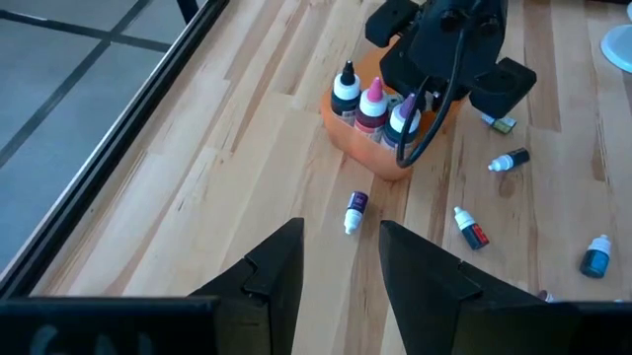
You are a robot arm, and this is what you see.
Prompt: What lateral offset separates the loose bottle at <353, 211> from the gripper's fingertips?
Response: Centering the tool tip on the loose bottle at <353, 211> calls for a sideways translation of 2.7 centimetres right.

Prompt: What forward advance puts the fingertips level with the loose bottle at <353, 211>?
Response: Projected onto the approach axis, the distance from the fingertips to the loose bottle at <353, 211> comes to 22.1 centimetres.

